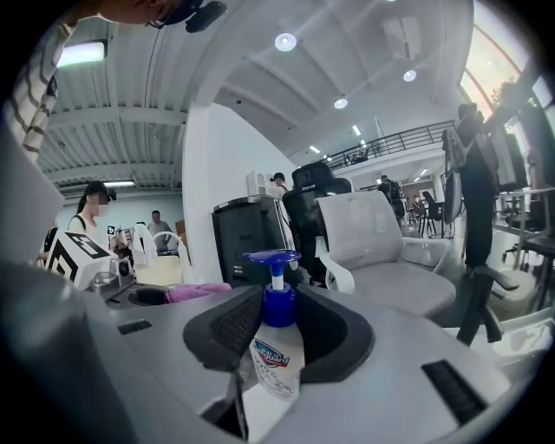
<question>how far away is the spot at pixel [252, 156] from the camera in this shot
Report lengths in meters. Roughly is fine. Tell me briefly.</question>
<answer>Looking through the camera, the spot at pixel [252, 156] is about 2.7 m away.</answer>
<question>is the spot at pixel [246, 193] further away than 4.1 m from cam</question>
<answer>No.</answer>
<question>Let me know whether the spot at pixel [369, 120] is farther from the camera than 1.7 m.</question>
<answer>Yes.</answer>
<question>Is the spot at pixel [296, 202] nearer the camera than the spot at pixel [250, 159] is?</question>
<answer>Yes.</answer>
